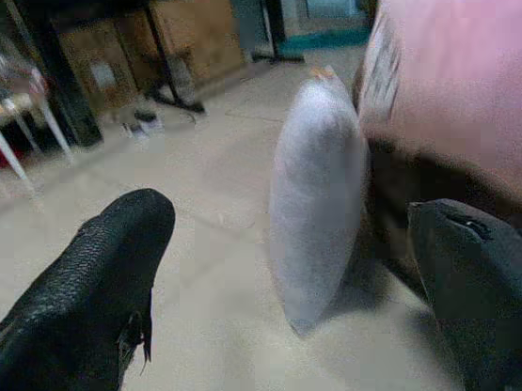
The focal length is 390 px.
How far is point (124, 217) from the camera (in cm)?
7.8
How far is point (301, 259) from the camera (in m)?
0.607
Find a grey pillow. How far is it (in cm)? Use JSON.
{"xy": [316, 202], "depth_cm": 54.6}
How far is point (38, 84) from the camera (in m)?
1.315
